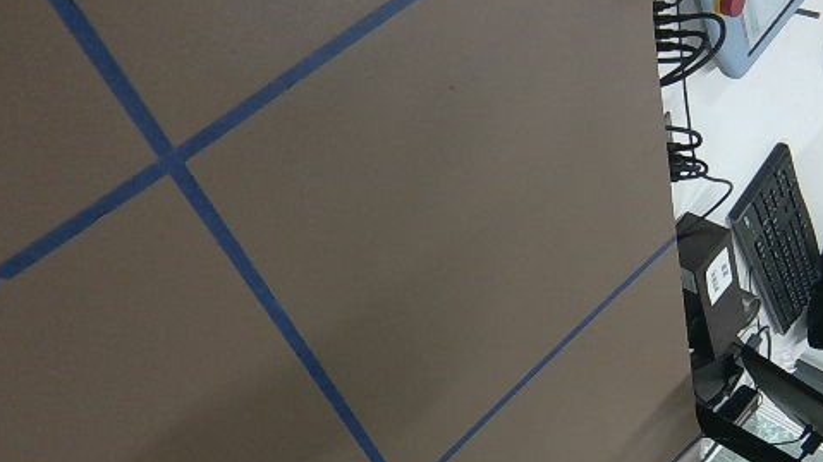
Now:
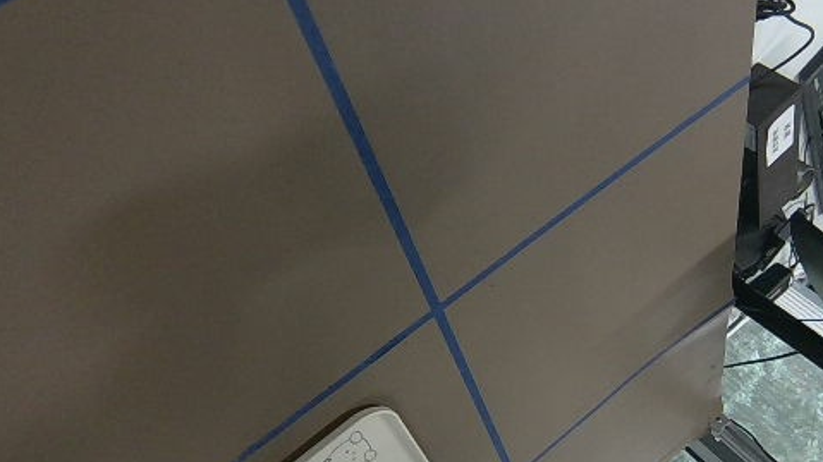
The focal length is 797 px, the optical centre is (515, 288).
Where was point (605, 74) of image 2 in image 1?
[537, 260]
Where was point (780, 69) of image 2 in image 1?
[709, 216]
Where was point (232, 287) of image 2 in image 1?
out of view
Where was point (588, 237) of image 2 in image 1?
[545, 404]
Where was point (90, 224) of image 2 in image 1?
out of view
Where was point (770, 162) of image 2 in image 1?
[714, 300]
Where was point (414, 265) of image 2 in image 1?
[376, 461]
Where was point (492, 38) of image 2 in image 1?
[424, 251]
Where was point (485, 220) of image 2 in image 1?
[440, 408]
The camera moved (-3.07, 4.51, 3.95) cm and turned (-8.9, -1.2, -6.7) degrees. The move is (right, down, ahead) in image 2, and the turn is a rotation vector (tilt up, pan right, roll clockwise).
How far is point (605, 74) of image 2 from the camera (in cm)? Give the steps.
In image 1: (537, 260)
Lens distortion: small
Corrected for the turn = (537, 260) rotated by (8.9, 1.2, 6.7) degrees = (565, 138)
Parallax in y = 138 - 74 = 64 px
Pixels from centre = 138 - 288 = -150 px
Depth = (focal length * move down - pixels from centre * move ahead) / parallax = (797 * 4.51 - (-150) * 3.95) / 64 = (3594.47 - (-592.5)) / 64 = 4186.97 / 64 = 65.4 cm
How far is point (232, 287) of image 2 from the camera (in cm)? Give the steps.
In image 1: out of view, so can't triangulate
Depth by eye: about 53.6 cm
